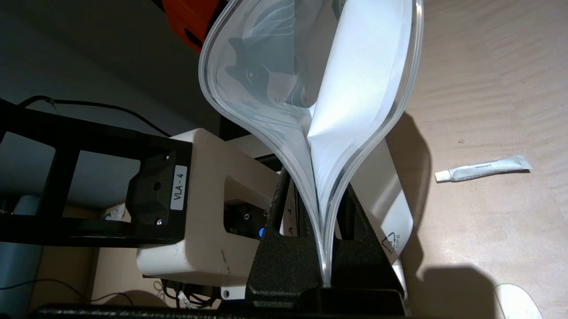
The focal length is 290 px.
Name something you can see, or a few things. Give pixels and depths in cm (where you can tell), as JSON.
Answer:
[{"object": "tube", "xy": [483, 169], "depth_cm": 25.7}, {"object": "bag", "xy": [355, 88]}, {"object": "table", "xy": [488, 88], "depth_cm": 28.4}]

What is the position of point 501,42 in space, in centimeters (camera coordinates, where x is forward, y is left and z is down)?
(29.3, -22.4, -12.1)

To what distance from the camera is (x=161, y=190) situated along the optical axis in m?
0.241

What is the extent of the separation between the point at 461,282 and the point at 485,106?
0.169m

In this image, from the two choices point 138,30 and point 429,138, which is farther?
point 138,30

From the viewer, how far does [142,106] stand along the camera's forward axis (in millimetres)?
973

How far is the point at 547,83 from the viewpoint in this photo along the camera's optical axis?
262 millimetres

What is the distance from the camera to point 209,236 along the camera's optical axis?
10.31 inches

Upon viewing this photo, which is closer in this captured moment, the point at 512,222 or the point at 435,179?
the point at 512,222

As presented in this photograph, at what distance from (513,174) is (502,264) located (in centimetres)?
7.8

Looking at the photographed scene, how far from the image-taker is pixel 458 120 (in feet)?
0.946

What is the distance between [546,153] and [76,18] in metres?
0.902

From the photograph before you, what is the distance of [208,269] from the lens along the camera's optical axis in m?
0.251

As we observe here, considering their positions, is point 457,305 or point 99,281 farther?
point 99,281

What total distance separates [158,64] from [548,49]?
2.812 ft

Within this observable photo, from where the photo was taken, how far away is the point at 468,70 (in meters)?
0.300

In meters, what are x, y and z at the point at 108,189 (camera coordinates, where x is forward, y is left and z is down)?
(1.524, 0.943, 0.164)

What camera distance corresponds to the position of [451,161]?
27.9 cm
